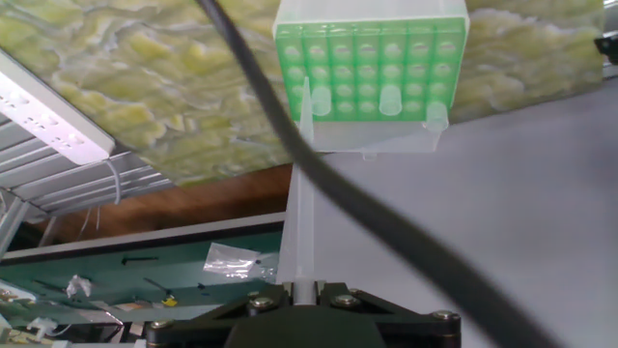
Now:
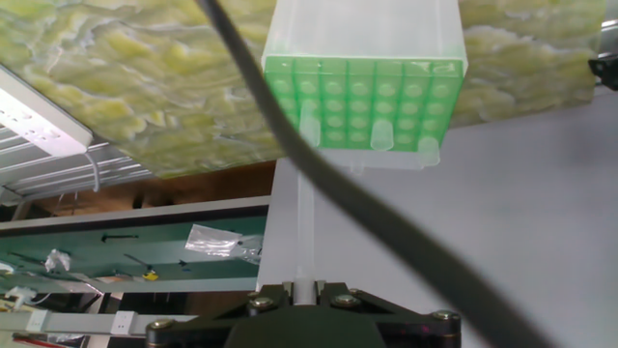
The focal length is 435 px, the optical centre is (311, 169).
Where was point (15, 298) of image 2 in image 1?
[37, 329]
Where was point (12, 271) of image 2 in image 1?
[34, 300]
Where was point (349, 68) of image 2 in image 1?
[355, 29]
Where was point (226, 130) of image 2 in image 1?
[242, 132]
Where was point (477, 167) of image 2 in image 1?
[492, 163]
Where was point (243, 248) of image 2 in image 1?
[262, 268]
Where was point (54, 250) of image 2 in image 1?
[75, 276]
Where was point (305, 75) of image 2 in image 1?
[314, 39]
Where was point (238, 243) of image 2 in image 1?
[257, 262]
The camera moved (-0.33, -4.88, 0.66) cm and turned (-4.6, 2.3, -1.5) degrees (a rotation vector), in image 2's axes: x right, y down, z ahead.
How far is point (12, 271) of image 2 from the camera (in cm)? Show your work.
Match in image 1: (34, 300)
Lens distortion: small
With the camera's turn undone = (34, 300) rotated by (4.6, -2.3, 1.5) degrees = (12, 258)
Parallax in y = 258 - 271 = -13 px
Pixels from centre = 258 - 169 = 89 px
Depth = (focal length · move down - pixels from centre · move ahead) / parallax = (435 · (-4.88) - 89 · 0.66) / (-13) = (-2122.8 - 58.74) / (-13) = -2181.54 / (-13) = 167.8 cm
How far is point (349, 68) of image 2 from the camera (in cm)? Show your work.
Match in image 1: (355, 29)
Lens distortion: small
With the camera's turn undone = (355, 29) rotated by (4.6, -2.3, 1.5) degrees = (343, -9)
Parallax in y = -9 - 68 = -77 px
Pixels from centre = -9 - 169 = -178 px
Depth = (focal length · move down - pixels from centre · move ahead) / parallax = (435 · (-4.88) - (-178) · 0.66) / (-77) = (-2122.8 - (-117.48)) / (-77) = -2005.32 / (-77) = 26.0 cm
